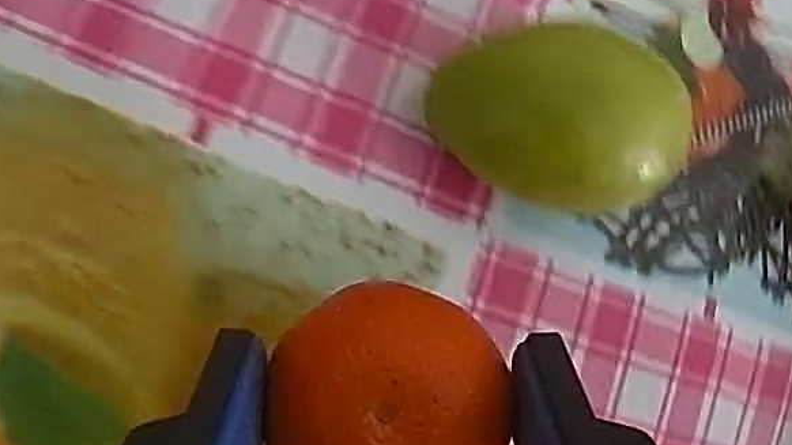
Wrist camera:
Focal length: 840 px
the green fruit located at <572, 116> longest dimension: 5.2 cm.
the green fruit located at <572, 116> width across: 3.4 cm.
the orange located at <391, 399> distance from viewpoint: 10.8 cm.
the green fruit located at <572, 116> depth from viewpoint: 14.6 cm.
